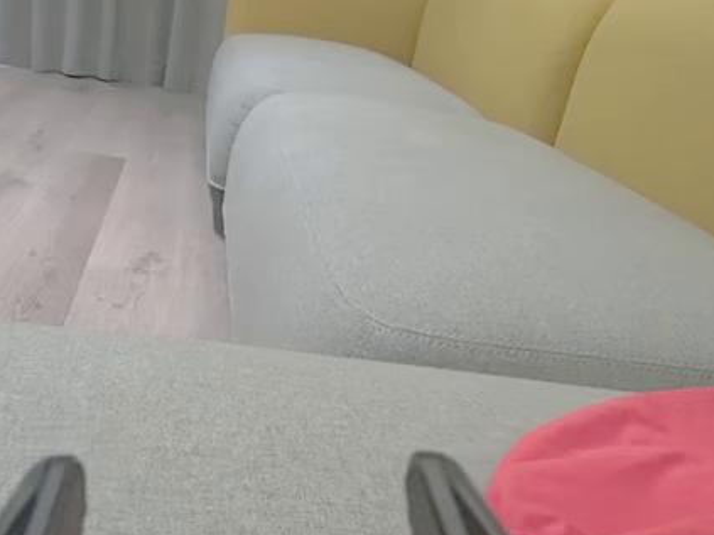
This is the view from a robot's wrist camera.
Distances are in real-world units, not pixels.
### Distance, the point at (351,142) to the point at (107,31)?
9.0 ft.

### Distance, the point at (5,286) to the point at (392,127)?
2.3 ft.

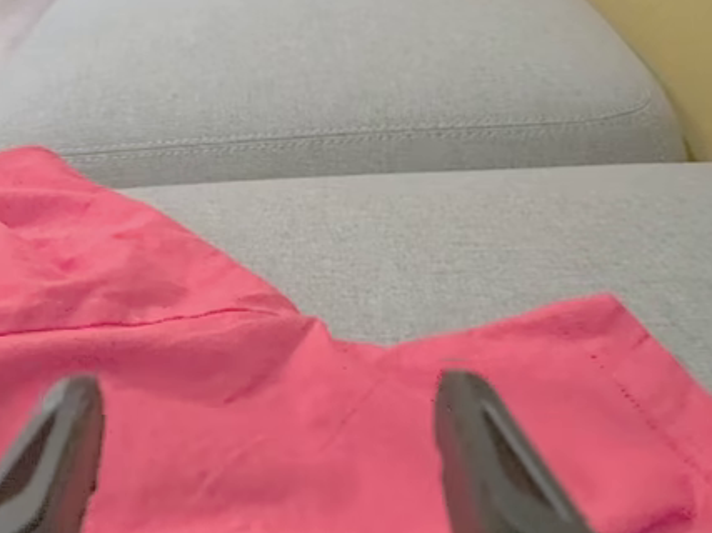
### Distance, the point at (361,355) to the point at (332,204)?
0.5 ft.

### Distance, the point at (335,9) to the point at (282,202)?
1.1 ft.

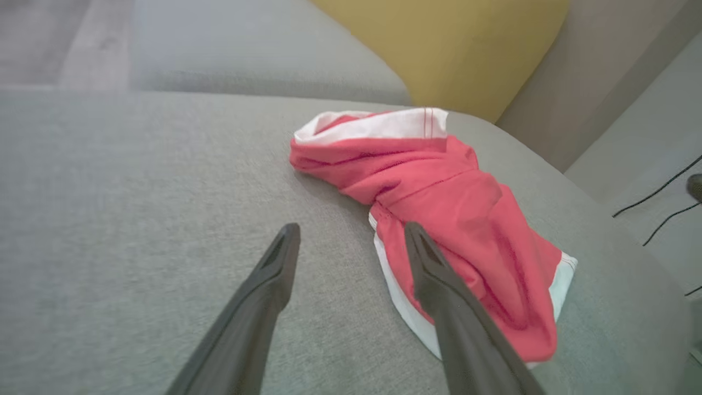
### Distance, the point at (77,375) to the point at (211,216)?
0.3 ft.

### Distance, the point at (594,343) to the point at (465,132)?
1.1 ft.

